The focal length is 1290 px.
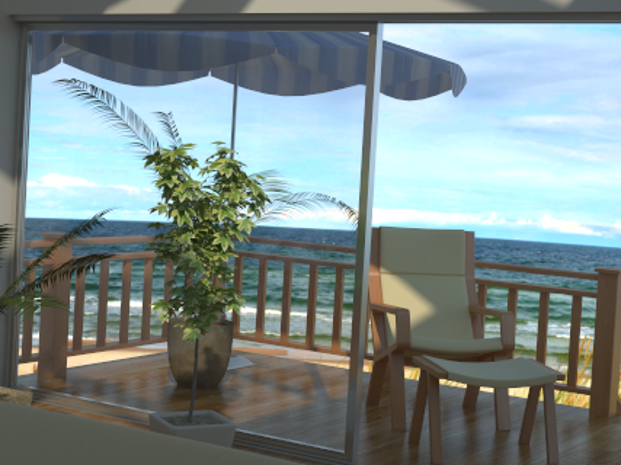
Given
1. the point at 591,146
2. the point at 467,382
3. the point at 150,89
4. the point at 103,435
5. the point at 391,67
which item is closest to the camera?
the point at 103,435

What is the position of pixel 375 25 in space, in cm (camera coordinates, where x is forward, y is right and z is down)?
(563, 29, -91)

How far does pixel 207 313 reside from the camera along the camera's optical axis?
17.9ft

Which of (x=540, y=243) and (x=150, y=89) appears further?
(x=540, y=243)

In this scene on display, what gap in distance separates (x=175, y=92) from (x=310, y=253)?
3.62 feet

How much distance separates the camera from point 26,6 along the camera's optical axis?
263 inches

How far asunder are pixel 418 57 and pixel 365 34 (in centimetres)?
144

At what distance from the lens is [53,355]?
681cm

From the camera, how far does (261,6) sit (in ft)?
19.2

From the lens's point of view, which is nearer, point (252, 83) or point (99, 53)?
point (252, 83)

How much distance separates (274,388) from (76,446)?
8.87 feet

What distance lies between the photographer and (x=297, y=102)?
5900 millimetres

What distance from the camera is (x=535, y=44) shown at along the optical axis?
461 inches

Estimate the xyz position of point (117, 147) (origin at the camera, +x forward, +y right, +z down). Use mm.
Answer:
(6519, -969, -428)

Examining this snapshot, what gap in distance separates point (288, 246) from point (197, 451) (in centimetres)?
278

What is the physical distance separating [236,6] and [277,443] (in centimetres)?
202

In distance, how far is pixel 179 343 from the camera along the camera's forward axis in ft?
20.7

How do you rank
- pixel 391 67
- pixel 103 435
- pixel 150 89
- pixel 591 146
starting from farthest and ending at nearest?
pixel 591 146 → pixel 391 67 → pixel 150 89 → pixel 103 435

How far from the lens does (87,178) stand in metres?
6.64

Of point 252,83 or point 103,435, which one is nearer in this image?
point 103,435

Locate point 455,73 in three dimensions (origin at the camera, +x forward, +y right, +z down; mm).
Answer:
(7608, 864, -946)

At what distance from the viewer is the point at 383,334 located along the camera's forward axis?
7033 millimetres

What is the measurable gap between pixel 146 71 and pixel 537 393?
249 centimetres
